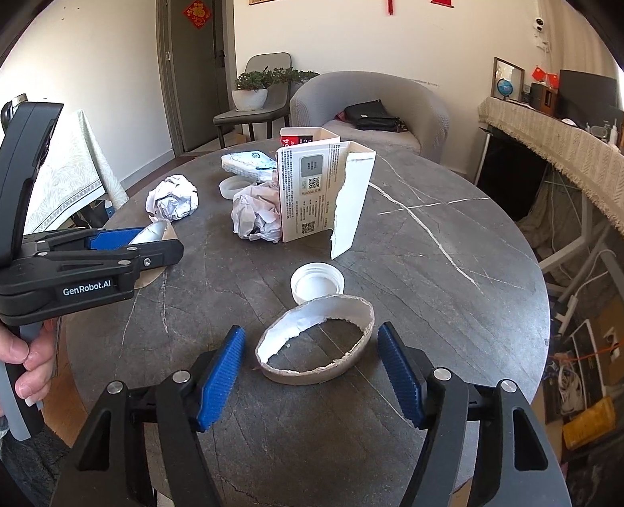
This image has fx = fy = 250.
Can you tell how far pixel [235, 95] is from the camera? around 121.3 cm
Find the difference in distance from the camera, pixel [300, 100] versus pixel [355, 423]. around 80.7 cm
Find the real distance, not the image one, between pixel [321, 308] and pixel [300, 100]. around 102.5 cm
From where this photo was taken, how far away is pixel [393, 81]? around 112.0 cm
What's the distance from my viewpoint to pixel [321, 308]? around 12.9 cm
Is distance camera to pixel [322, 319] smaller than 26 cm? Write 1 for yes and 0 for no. 1
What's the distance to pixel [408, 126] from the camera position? around 107.1 cm
